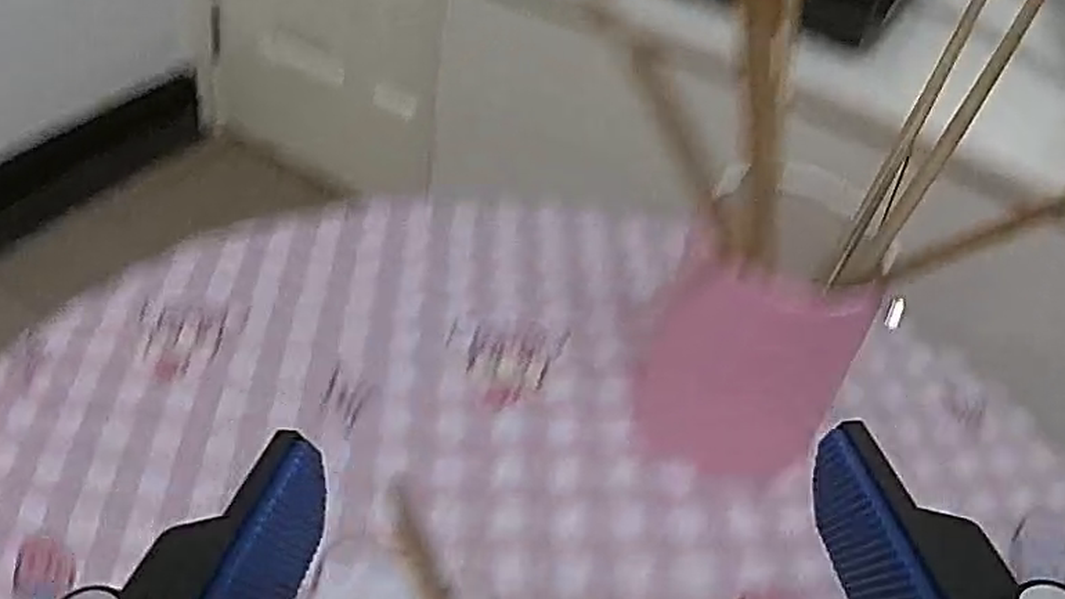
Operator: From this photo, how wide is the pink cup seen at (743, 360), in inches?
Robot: 3.1 inches
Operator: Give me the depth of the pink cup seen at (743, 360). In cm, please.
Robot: The pink cup seen at (743, 360) sits about 30.7 centimeters away.
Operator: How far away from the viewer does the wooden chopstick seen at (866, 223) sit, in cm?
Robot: Somewhere near 32.8 centimeters.
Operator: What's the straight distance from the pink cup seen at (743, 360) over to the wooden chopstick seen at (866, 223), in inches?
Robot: Around 3.0 inches.
